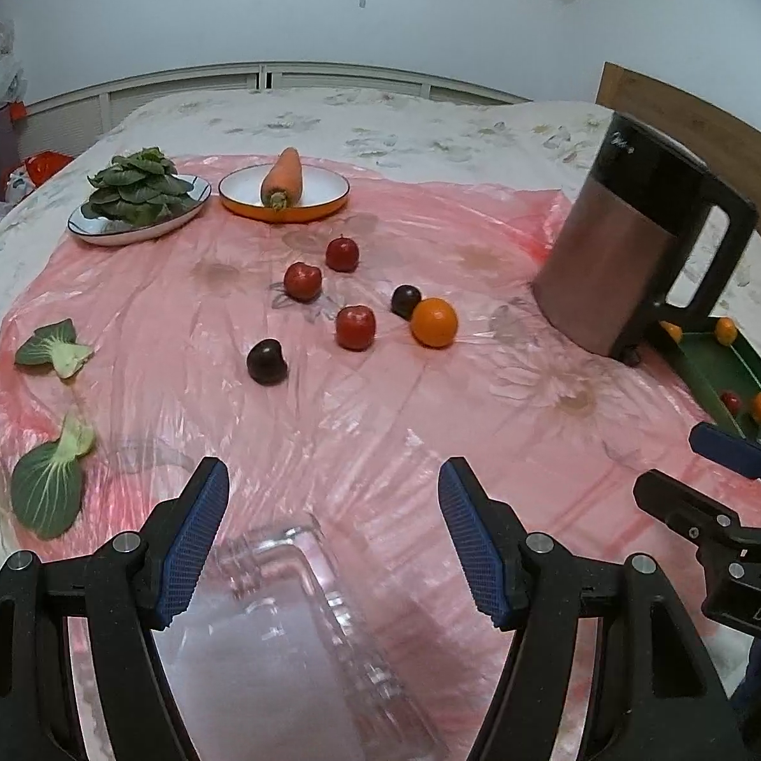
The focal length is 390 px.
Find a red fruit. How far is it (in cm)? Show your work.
Pixel: (354, 322)
Endpoints: (355, 306), (355, 350)
Span in the image = 350 - 306 = 44 px
Physical span: about 3.3 cm
Distance = focal length * physical span / span in the image = 390 * 3.3 / 44 = 29.2 cm
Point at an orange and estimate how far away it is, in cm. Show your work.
Pixel: (432, 322)
Endpoints: (412, 315), (456, 329)
Span in the image = sqrt((456 - 412)^2 + (329 - 315)^2) = 46 px
Physical span: about 3.7 cm
Distance = focal length * physical span / span in the image = 390 * 3.7 / 46 = 31.4 cm
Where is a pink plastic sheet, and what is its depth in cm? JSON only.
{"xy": [556, 428], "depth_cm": 25.1}
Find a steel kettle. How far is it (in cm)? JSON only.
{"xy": [627, 238], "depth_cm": 26.9}
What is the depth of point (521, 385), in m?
0.280
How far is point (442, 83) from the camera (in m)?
1.582
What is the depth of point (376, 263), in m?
0.382
